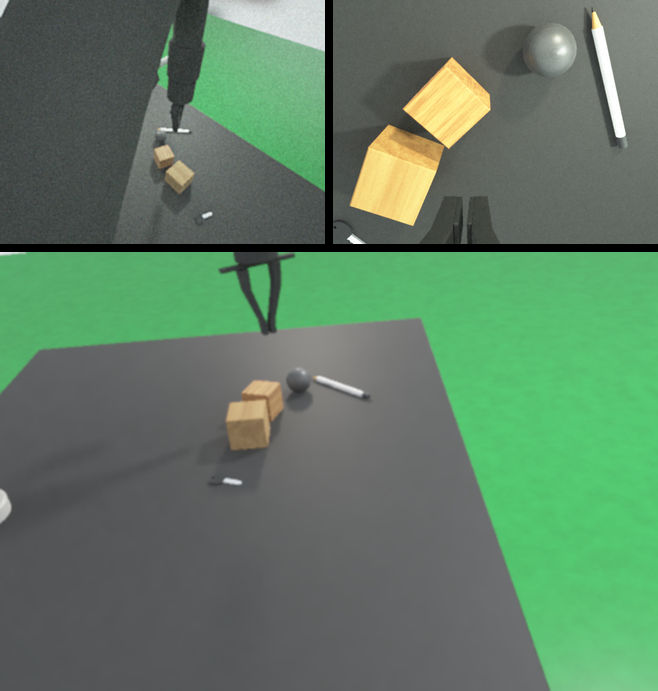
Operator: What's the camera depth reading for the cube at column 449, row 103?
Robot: Relative to the camera, the cube at column 449, row 103 sits at a depth of 8.3 inches.
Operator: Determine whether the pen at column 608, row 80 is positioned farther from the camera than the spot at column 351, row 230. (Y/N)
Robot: N.
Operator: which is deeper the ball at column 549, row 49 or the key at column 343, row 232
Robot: In this photo, of the ball at column 549, row 49 and the key at column 343, row 232, the more distant one is the key.
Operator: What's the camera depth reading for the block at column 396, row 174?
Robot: The camera sees the block at column 396, row 174 at a depth of 8.9 inches.
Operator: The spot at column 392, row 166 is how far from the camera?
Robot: By my estimate, the spot at column 392, row 166 is 8.8 inches from the camera.
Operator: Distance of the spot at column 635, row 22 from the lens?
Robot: The spot at column 635, row 22 is at a depth of 9.5 inches.
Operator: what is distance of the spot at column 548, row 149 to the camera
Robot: Along the camera's viewing axis, the spot at column 548, row 149 is 11.0 inches out.
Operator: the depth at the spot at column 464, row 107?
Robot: The z-distance from the camera to the spot at column 464, row 107 is 8.4 inches.
